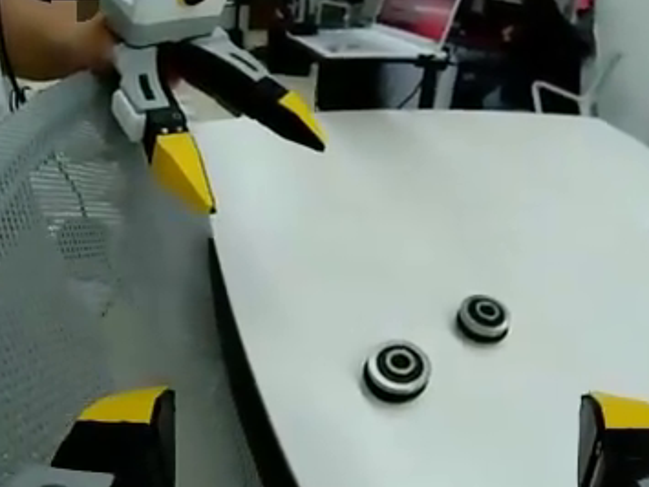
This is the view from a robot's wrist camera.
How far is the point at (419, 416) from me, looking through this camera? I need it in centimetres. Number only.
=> 22.6
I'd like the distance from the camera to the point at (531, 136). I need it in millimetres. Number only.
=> 691
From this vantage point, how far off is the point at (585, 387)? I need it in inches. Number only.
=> 9.3
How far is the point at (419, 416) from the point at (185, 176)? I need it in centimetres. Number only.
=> 19.8
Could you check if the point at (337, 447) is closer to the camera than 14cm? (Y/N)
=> N
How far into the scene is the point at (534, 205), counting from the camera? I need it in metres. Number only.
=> 0.451
